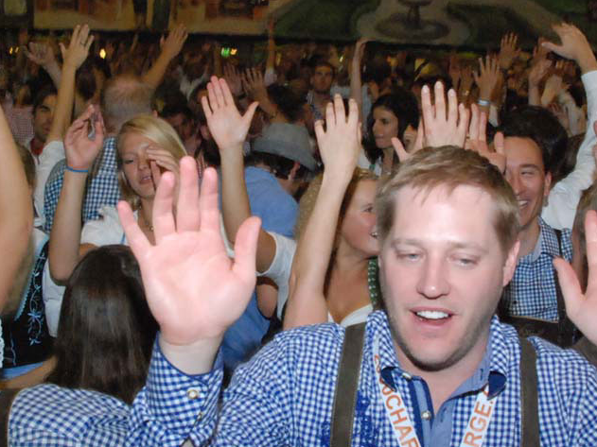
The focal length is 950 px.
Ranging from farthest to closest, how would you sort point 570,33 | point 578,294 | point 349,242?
point 570,33 → point 349,242 → point 578,294

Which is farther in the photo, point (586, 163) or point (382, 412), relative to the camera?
point (586, 163)

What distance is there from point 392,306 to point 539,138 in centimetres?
287

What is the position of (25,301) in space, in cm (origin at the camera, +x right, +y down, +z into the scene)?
(-102, 29, 352)

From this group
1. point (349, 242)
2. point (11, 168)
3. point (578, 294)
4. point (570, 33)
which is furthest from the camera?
point (570, 33)

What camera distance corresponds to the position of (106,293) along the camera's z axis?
2.60m

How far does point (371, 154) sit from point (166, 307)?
5.06m

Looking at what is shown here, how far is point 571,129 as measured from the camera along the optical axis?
26.4 ft

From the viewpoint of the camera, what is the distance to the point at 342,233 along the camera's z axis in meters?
3.06

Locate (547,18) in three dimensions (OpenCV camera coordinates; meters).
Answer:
(4.55, -3.76, 17.41)

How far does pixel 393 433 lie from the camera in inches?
73.5

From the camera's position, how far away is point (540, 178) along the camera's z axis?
12.2 feet

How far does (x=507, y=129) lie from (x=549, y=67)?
10.7ft

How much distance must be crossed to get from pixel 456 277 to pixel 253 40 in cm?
1689

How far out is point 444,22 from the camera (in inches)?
699

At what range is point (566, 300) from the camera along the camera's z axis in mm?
1774

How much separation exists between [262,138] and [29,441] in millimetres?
3196

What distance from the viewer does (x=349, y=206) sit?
3053 millimetres

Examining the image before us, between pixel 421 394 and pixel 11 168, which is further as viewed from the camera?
pixel 11 168

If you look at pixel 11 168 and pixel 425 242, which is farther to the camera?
pixel 11 168

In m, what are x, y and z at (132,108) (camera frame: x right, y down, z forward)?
(-0.85, -0.59, 4.87)

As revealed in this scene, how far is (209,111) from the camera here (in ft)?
10.9

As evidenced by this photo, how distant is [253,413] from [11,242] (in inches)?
39.3
